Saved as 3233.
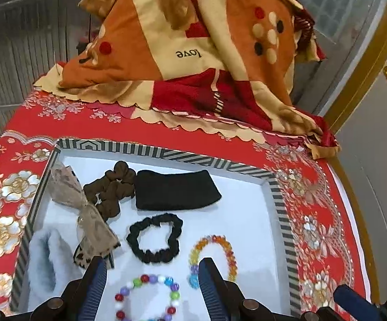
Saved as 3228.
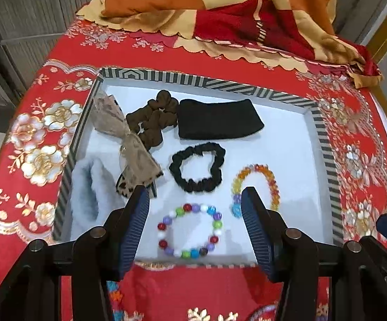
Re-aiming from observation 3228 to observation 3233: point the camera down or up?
up

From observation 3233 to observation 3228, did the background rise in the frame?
yes

